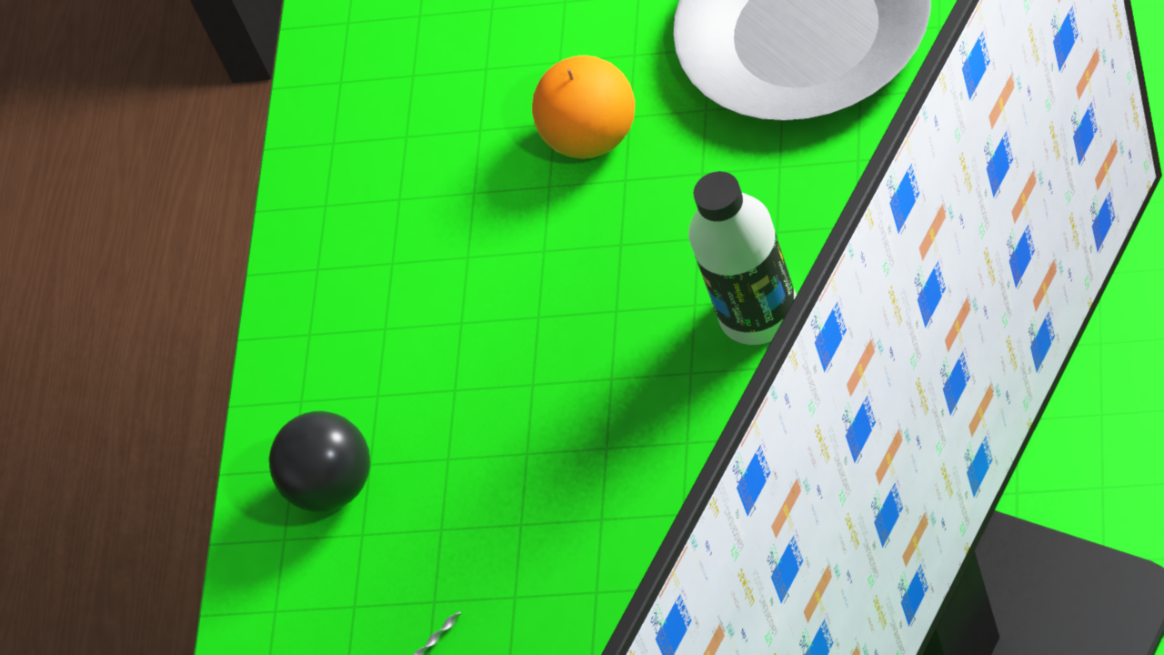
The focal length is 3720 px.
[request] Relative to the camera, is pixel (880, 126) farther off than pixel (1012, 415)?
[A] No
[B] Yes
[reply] B
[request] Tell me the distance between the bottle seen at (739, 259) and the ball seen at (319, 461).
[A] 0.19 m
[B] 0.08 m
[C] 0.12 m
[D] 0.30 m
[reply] D
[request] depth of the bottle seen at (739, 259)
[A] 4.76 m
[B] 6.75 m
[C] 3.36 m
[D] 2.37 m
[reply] D
